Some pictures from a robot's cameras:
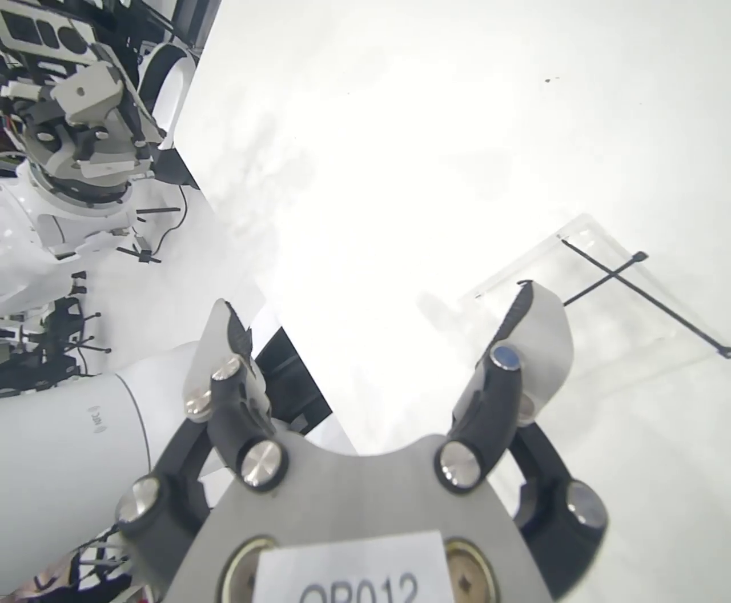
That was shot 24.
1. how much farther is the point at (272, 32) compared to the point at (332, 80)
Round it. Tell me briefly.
Roughly 6 cm.
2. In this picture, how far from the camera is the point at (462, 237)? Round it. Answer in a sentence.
The point at (462, 237) sits about 23 cm away.
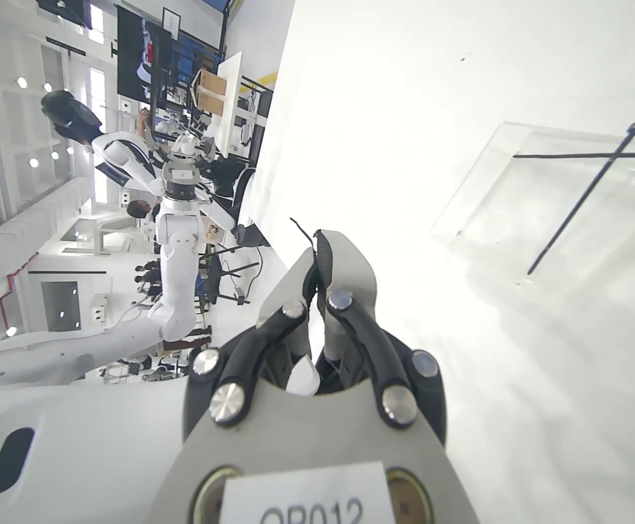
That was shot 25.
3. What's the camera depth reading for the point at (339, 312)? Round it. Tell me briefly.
Depth: 8 cm.
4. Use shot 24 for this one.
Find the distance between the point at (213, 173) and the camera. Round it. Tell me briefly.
Looks like 44 cm.
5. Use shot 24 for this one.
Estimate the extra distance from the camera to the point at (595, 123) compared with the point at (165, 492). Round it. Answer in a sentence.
That's about 12 cm.
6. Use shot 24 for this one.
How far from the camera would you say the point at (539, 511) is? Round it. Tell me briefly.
Roughly 6 cm.
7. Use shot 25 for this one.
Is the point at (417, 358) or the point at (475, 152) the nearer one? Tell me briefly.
The point at (417, 358), it seems.
